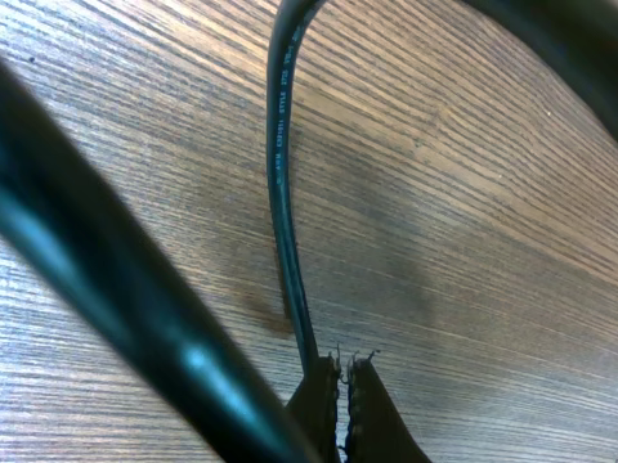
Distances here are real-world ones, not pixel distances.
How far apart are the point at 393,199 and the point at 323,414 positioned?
0.087m

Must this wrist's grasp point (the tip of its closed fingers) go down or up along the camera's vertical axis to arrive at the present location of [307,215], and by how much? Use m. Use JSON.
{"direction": "up", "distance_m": 0.039}

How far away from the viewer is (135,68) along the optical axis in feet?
0.350

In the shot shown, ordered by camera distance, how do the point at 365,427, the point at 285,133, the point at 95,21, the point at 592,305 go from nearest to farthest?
1. the point at 365,427
2. the point at 95,21
3. the point at 285,133
4. the point at 592,305

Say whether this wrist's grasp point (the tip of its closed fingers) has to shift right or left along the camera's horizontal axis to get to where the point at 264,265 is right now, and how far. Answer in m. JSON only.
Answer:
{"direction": "left", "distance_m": 0.021}

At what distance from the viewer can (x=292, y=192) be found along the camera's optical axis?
12.8 centimetres

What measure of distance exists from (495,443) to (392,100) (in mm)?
165

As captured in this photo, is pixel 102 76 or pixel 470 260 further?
pixel 470 260

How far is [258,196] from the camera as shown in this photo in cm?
12.4

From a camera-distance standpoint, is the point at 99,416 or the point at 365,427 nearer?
the point at 365,427

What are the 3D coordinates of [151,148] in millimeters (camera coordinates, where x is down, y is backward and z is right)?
(-21, -112, -40)

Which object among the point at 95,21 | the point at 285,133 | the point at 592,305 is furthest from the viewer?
the point at 592,305

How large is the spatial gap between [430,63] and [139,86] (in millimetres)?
88

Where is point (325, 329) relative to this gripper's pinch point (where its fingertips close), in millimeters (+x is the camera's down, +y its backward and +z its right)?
(0, -47, -2)

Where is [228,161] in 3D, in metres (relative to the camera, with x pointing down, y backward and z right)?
(-0.020, -0.119, -0.022)

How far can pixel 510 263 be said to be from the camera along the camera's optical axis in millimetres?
166

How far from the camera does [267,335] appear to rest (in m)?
0.135

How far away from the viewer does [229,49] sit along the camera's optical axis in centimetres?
11.3

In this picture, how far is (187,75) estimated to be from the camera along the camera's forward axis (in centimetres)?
11.1

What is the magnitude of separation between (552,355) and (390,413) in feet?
0.539

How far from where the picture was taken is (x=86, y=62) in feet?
0.338

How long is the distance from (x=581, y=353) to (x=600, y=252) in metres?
0.053

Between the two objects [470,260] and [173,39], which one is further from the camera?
[470,260]

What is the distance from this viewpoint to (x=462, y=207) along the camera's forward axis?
151 mm

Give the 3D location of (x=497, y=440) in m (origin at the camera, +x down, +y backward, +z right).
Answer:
(0.099, -0.189, 0.089)

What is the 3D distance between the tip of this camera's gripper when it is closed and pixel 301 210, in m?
0.054

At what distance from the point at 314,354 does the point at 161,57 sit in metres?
0.099
